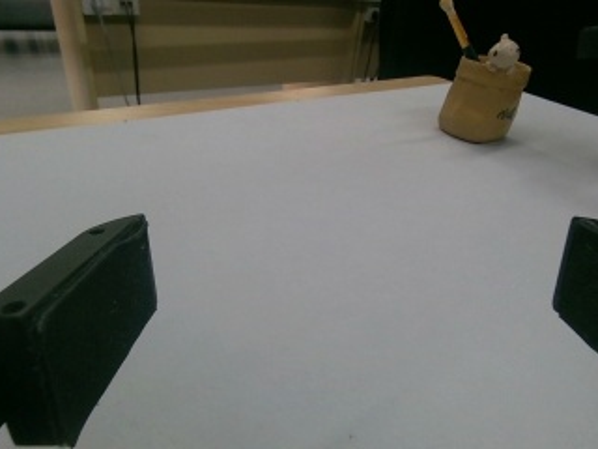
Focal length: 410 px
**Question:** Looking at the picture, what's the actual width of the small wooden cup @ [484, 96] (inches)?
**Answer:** 2.9

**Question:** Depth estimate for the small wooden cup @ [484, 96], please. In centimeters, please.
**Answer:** 41.0

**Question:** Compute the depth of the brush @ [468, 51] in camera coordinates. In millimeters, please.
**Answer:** 412

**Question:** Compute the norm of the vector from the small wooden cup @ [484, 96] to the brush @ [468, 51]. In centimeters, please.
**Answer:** 4.9

